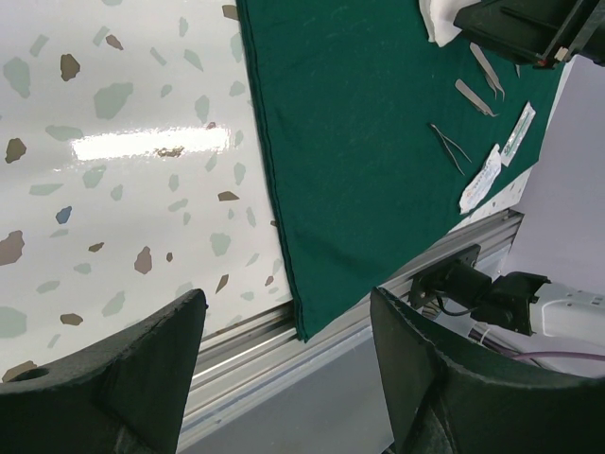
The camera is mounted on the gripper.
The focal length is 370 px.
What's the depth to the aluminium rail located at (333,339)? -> 46 cm.
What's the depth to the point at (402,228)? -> 46 cm.
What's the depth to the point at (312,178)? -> 32 cm.
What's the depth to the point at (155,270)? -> 26 cm.
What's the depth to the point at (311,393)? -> 48 cm.
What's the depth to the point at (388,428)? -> 76 cm.
